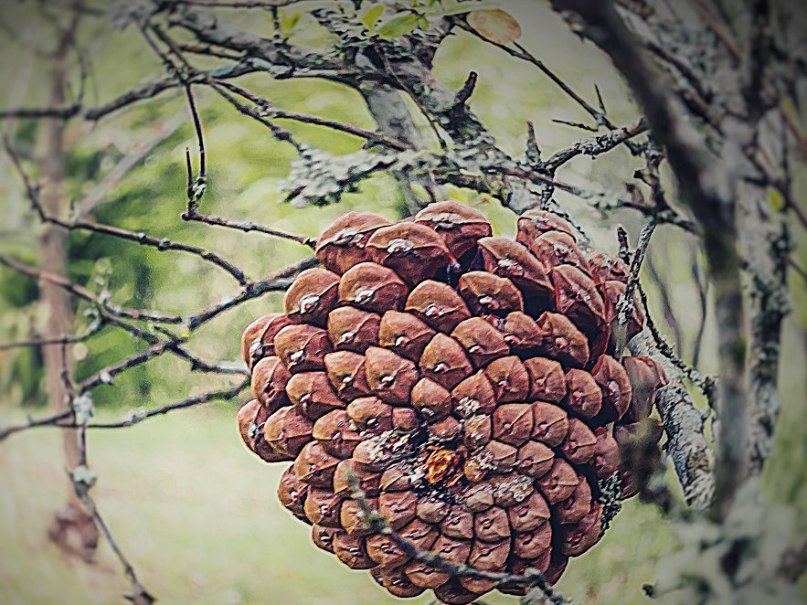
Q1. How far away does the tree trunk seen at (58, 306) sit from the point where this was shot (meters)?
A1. 3.20

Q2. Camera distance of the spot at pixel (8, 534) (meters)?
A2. 3.32

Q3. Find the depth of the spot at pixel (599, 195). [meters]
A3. 3.26

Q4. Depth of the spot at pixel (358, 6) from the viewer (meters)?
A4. 3.31

